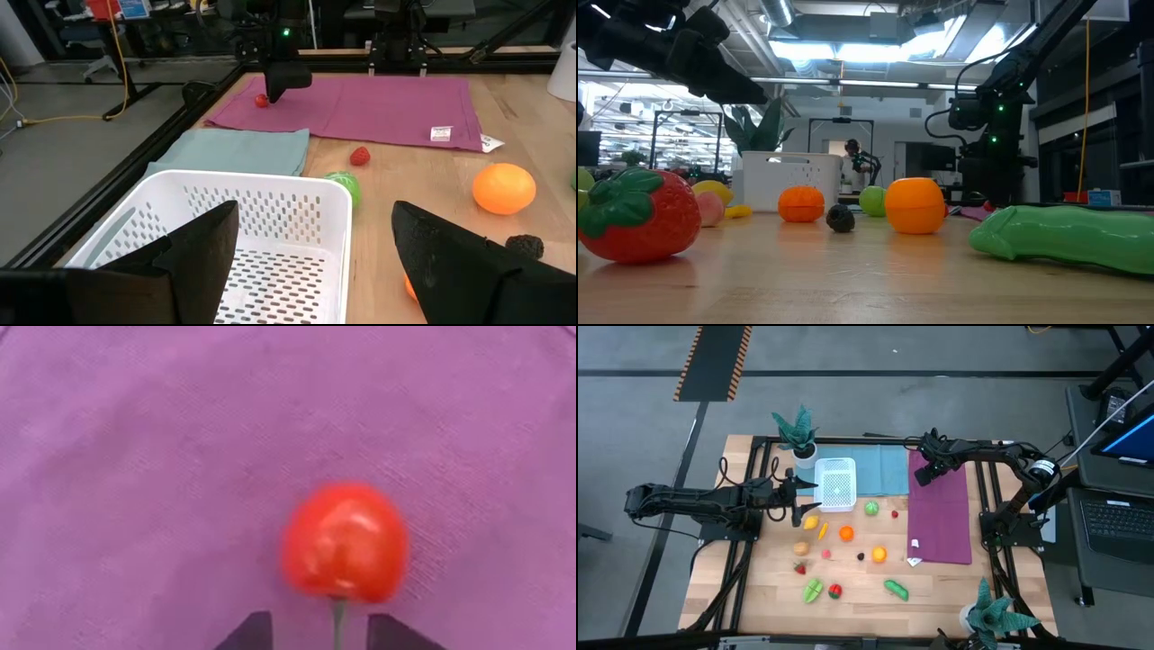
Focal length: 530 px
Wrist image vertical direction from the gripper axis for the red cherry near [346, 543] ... up
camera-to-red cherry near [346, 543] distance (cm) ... 10.1
